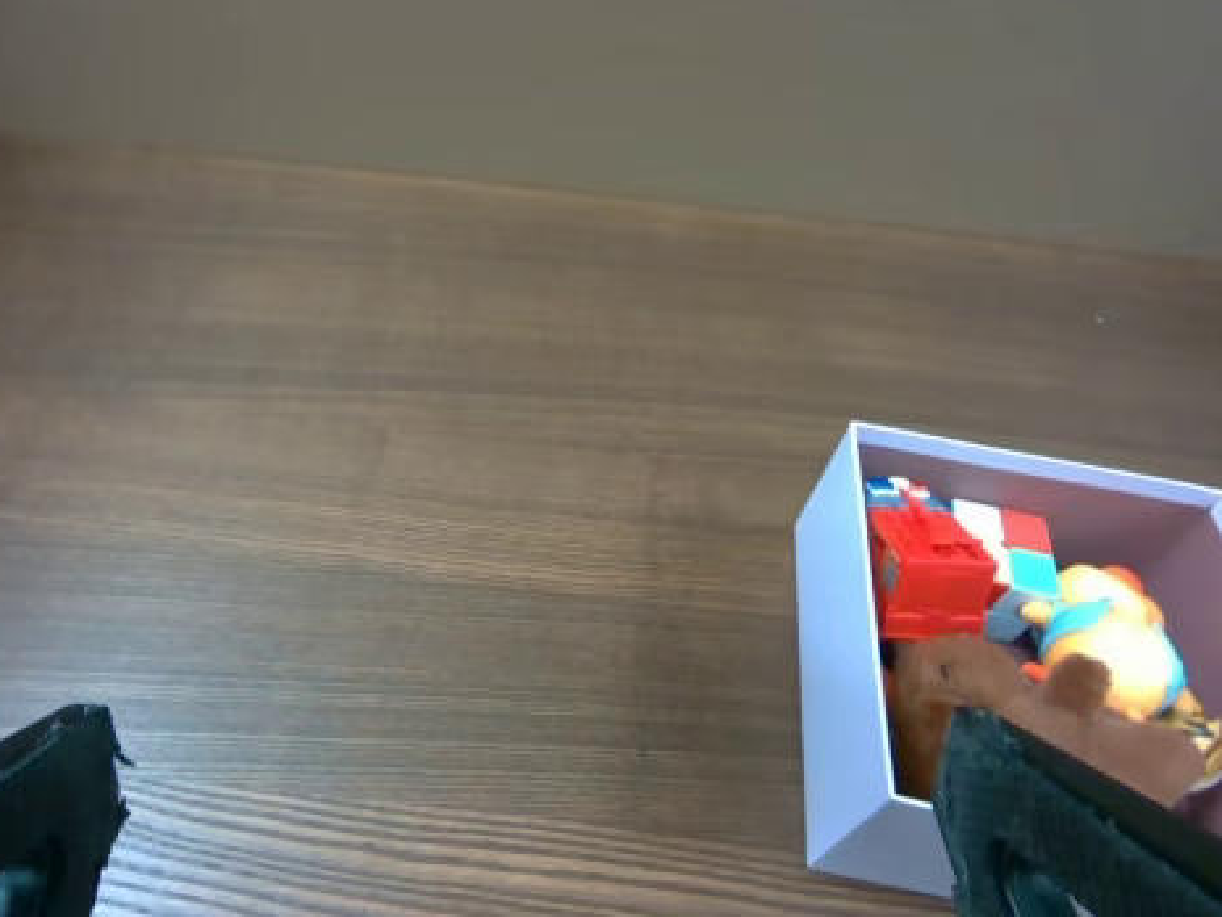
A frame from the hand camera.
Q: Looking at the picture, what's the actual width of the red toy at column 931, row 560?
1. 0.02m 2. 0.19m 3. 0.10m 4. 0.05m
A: 4.
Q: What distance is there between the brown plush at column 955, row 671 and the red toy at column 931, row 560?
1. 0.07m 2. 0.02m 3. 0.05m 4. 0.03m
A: 3.
